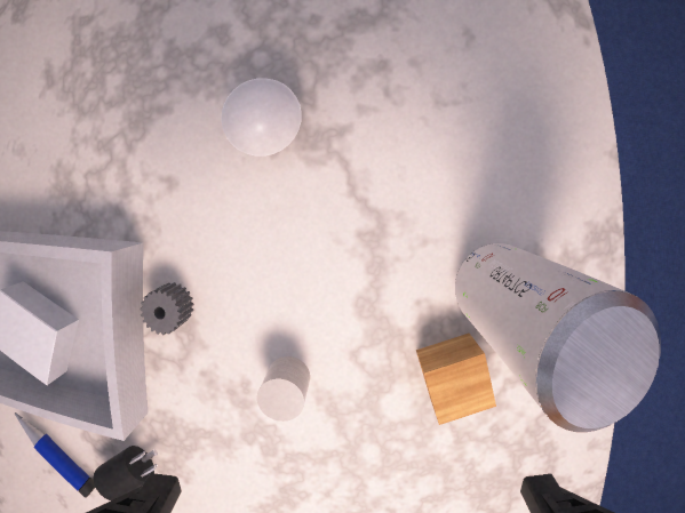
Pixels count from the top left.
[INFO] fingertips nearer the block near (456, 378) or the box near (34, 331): the block
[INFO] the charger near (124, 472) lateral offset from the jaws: 16.3 centimeters left
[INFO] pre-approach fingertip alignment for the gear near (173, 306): 10.5 centimeters left, then 2.2 centimeters up
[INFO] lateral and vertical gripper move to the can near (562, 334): 6.6 centimeters right, then 4.5 centimeters up
